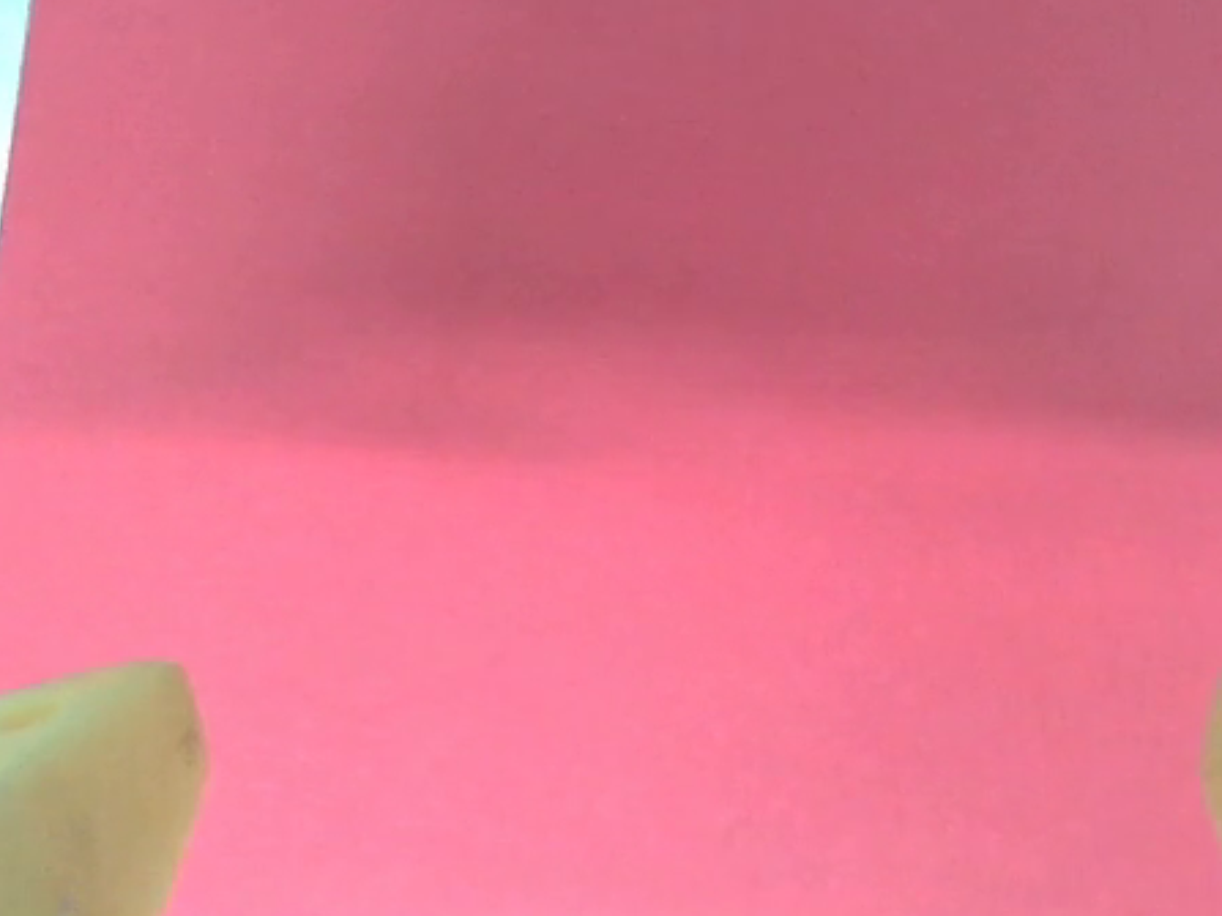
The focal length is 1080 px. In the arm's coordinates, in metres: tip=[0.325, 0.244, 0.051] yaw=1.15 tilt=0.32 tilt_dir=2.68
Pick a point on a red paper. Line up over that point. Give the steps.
Red paper: at (706, 321)
Where the gripper would land: (698, 545)
Gap right in the picture: about 0.002 m
Gap up in the picture: about 0.028 m
Picture right, in the arm's axes = (cos(yaw), sin(yaw)) = (cos(1.15), sin(1.15)) = (0.408, 0.913)
Picture up, in the arm's axes = (-sin(yaw), cos(yaw)) = (-0.913, 0.408)
Move = gap right * picture right + gap up * picture up = 0.002 * (0.408, 0.913) + 0.028 * (-0.913, 0.408) = (-0.025, 0.013) m
Goal = tip + move = (0.325, 0.244) + (-0.025, 0.013) = (0.300, 0.257) m
Distance to move = sqrt((-0.025)^2 + 0.013^2) = 0.028 m
Already lined up (within 0.02 m)? 0.028 >= 0.02, so no
